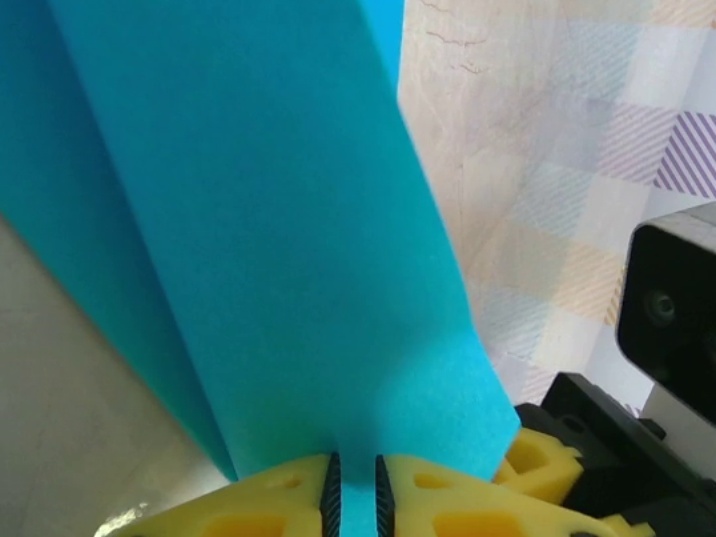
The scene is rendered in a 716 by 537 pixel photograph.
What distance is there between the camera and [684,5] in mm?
358

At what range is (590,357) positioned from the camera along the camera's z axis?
0.640 m

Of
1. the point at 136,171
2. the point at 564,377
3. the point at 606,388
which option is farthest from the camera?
the point at 606,388

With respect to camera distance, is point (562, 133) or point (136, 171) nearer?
point (136, 171)

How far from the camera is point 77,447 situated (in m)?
0.068

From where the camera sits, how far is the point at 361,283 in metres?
0.086

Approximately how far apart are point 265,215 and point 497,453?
0.294ft

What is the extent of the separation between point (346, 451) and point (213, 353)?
3.5 centimetres

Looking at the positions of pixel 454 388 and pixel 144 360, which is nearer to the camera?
pixel 144 360

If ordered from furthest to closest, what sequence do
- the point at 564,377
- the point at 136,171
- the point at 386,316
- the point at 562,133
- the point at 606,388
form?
the point at 606,388 → the point at 562,133 → the point at 564,377 → the point at 386,316 → the point at 136,171

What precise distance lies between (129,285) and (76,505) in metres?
0.033

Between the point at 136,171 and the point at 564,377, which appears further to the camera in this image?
the point at 564,377

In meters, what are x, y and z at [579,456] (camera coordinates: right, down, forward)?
(0.060, 0.051, 0.140)

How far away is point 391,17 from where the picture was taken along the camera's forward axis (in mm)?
93

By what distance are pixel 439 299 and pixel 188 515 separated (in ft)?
0.187

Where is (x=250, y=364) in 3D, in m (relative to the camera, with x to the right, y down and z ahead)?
(-0.016, 0.015, 0.079)

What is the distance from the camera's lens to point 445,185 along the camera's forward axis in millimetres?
135

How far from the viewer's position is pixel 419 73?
0.108m

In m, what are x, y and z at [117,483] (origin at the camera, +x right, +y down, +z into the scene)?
(-0.035, 0.032, 0.075)

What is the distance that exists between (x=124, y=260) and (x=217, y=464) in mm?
41

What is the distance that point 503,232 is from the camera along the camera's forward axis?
7.41 inches

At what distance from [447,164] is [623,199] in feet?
1.119

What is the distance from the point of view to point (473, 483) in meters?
0.076
